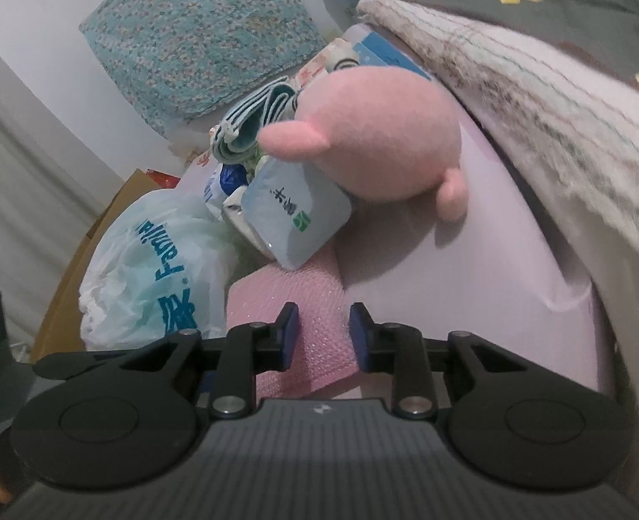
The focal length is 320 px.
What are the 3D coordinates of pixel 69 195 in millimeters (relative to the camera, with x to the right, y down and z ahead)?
(-1326, -314, 1255)

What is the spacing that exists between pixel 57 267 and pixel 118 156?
78.0 centimetres

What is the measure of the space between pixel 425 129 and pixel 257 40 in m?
1.726

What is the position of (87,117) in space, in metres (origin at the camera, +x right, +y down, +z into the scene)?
(-1.448, -0.852, 1.406)

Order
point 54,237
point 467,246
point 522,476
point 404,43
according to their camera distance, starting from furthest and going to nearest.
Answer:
point 54,237, point 404,43, point 467,246, point 522,476

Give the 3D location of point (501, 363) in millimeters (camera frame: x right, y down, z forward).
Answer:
(50, 29, 74)

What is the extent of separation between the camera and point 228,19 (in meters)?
1.271

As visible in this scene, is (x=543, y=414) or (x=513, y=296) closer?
(x=543, y=414)

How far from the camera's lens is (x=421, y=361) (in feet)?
0.250

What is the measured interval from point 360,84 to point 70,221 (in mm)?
1877

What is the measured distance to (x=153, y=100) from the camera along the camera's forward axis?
58.36 inches

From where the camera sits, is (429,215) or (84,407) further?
(429,215)

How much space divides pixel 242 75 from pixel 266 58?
16.2cm

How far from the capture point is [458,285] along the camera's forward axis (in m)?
0.154

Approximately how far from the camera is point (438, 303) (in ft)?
0.515

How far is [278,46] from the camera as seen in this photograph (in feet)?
4.710

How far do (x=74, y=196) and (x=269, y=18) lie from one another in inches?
55.59

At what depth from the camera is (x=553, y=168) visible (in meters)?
0.128

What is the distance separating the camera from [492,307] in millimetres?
137

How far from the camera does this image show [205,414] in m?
0.058

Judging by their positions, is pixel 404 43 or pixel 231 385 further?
pixel 404 43

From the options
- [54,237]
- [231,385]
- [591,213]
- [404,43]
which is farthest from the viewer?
[54,237]
